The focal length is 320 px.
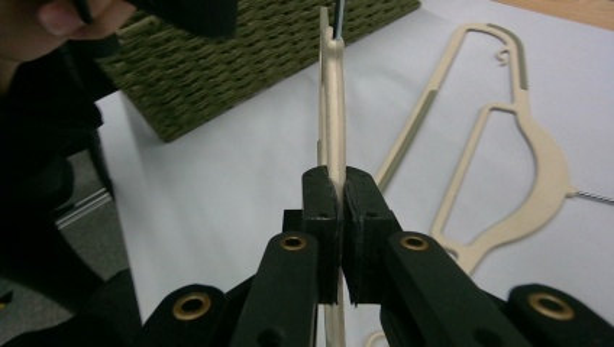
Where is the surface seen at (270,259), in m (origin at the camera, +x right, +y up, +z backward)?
(-0.008, -0.018, -0.067)

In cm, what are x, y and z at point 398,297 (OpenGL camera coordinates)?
(2.0, -2.7, -6.8)

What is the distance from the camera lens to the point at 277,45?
1.140ft

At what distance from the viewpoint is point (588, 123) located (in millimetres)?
249

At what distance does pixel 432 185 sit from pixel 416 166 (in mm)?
22

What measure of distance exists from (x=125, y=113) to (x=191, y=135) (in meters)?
0.13

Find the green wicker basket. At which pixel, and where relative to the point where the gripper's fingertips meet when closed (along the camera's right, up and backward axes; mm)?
[275, 58], offset (-43, 137, -244)

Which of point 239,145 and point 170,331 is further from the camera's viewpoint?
point 239,145

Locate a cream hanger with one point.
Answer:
(332, 109)

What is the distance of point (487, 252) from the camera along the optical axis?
8.05 inches

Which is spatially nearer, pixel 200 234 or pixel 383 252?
pixel 383 252

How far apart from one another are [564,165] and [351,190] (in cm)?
22.4

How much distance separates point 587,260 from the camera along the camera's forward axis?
0.622ft

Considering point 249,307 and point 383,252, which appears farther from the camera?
point 383,252

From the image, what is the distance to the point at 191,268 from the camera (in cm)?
24.5

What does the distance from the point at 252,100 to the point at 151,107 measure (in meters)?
0.11

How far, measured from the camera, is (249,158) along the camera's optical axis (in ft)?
1.01

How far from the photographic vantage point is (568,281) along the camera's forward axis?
0.18 meters

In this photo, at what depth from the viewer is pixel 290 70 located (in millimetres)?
375
